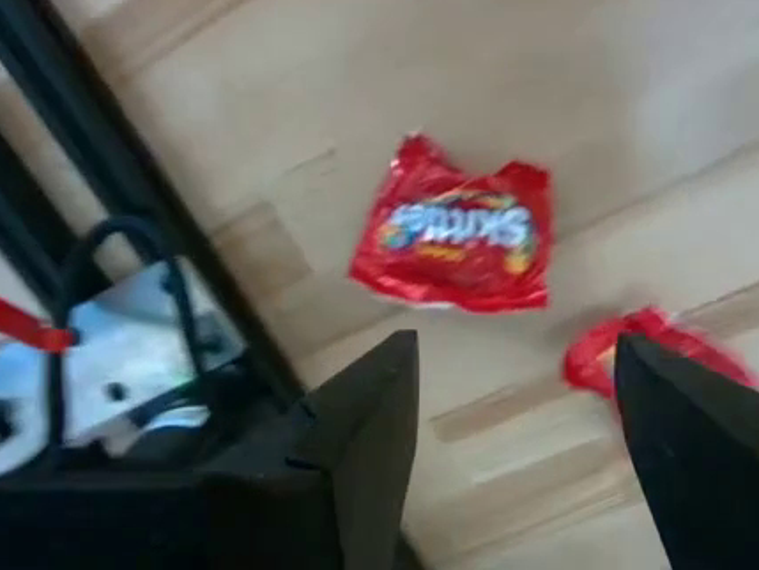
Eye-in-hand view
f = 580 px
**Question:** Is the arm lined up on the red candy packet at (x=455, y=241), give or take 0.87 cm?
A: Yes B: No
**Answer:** B

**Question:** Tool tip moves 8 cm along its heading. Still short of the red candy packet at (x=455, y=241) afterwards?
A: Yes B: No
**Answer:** A

